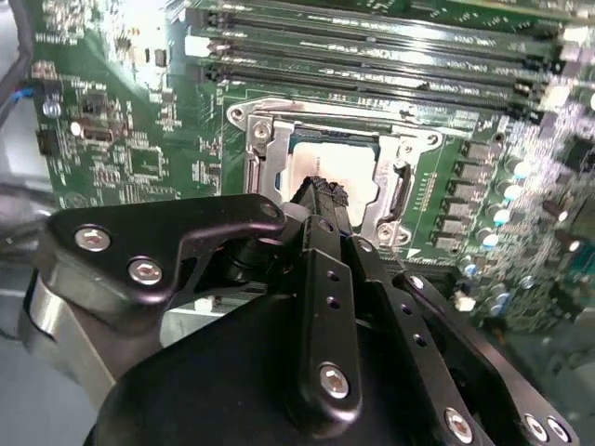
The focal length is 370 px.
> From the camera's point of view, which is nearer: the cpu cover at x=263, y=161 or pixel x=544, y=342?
The cpu cover at x=263, y=161.
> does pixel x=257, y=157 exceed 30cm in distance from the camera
No.
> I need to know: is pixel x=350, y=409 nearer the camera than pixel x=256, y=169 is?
Yes.
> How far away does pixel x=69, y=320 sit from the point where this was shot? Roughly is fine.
Approx. 7cm.
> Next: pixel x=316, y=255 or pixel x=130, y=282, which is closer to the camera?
Pixel x=130, y=282.
